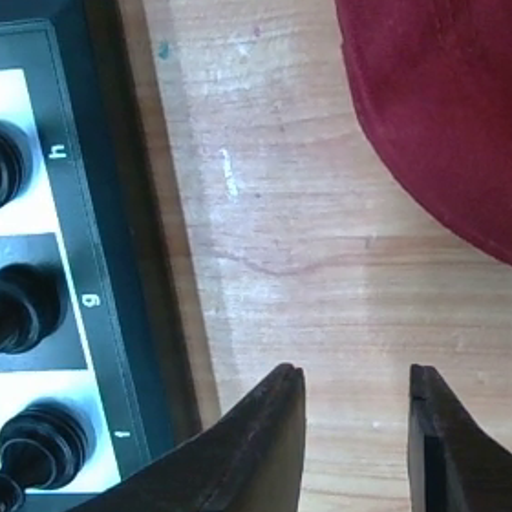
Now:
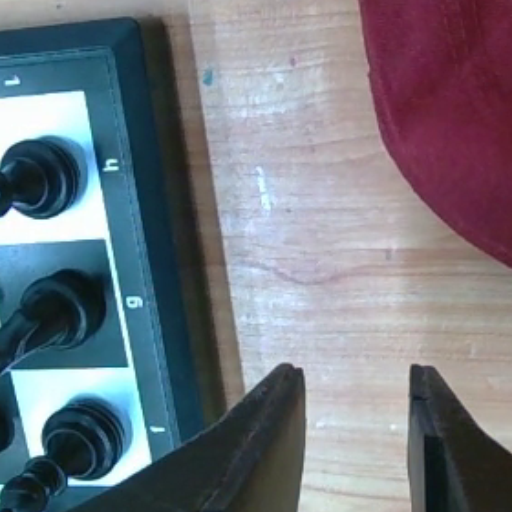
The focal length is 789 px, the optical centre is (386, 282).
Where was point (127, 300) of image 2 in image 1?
[83, 298]
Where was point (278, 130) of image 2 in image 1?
[244, 108]
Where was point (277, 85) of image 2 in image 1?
[240, 57]
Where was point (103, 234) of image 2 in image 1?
[53, 227]
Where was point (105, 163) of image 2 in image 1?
[50, 150]
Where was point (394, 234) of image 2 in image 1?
[372, 221]
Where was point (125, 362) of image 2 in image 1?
[84, 364]
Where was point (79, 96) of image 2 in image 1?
[18, 74]
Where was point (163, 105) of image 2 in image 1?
[114, 82]
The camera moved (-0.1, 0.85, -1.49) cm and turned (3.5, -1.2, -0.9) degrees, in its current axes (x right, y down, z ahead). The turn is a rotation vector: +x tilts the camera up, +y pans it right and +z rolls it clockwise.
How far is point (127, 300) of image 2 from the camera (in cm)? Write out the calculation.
Match in image 1: (83, 298)
Lens distortion: small
Corrected for the turn = (83, 298) rotated by (-3.5, 1.2, 0.9) degrees = (100, 341)
Disparity in y = 341 - 300 = 41 px
Pixels from centre = 341 - 282 = 59 px
Depth = (focal length * move down - pixels from centre * move ahead) / disparity = (789 * 0.85 - 59 * (-1.49)) / 41 = (670.65 - (-87.91)) / 41 = 758.56 / 41 = 18.5 cm
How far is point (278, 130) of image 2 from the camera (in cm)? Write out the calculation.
Match in image 1: (244, 108)
Lens distortion: small
Corrected for the turn = (244, 108) rotated by (-3.5, 1.2, 0.9) degrees = (265, 156)
Disparity in y = 156 - 130 = 26 px
Pixels from centre = 156 - 282 = -126 px
Depth = (focal length * move down - pixels from centre * move ahead) / disparity = (789 * 0.85 - (-126) * (-1.49)) / 26 = (670.65 - 187.74) / 26 = 482.91 / 26 = 18.6 cm
